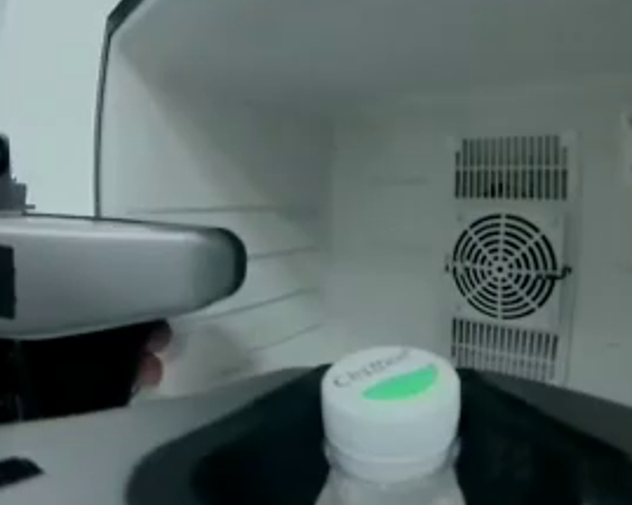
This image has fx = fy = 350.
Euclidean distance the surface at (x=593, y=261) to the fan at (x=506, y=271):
6.3 cm.
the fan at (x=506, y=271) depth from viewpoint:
23.3 cm.
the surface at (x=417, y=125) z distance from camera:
27.7 cm.
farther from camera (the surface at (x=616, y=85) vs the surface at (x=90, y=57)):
The surface at (x=90, y=57).
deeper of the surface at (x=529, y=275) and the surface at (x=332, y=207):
The surface at (x=332, y=207).
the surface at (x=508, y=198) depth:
23.2 cm.
